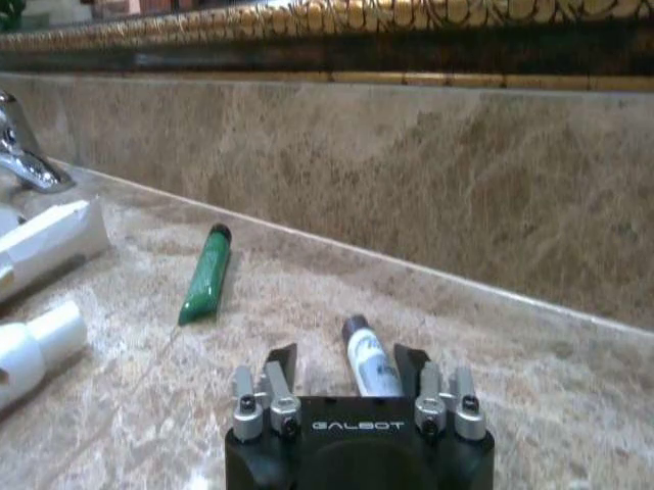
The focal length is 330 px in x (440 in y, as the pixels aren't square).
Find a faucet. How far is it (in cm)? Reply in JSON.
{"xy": [21, 155], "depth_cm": 53.5}
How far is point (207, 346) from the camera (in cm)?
26.0
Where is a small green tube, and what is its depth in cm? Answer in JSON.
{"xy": [202, 295], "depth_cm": 28.0}
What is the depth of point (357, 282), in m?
0.309
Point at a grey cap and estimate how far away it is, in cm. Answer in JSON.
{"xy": [358, 322], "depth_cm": 24.0}
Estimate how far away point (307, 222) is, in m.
0.373
